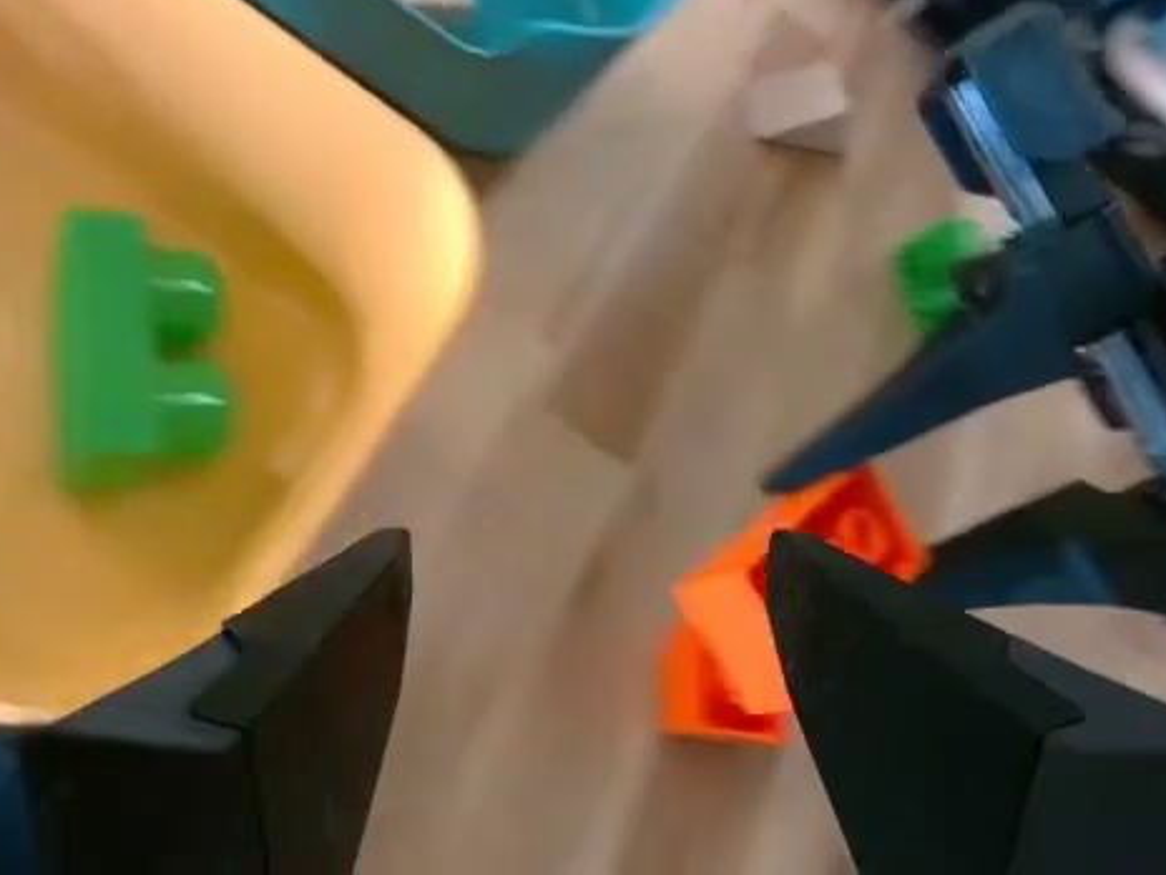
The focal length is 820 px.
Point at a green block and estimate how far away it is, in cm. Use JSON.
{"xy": [134, 348], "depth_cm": 19.3}
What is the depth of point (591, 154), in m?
0.323
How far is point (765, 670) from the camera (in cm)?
19.0
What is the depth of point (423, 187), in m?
0.191
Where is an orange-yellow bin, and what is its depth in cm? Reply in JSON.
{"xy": [378, 272], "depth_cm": 22.0}
